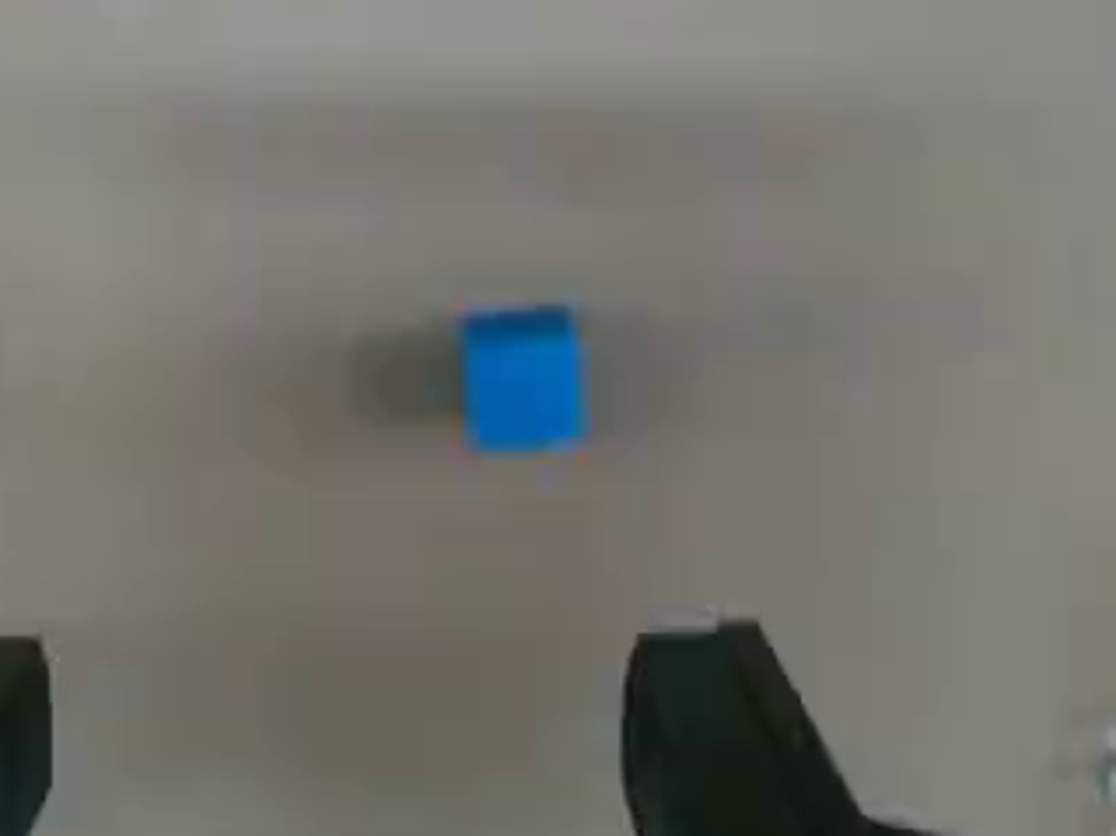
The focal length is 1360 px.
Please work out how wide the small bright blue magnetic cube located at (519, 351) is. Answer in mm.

About 37 mm.

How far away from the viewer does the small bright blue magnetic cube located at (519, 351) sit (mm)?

About 423 mm.

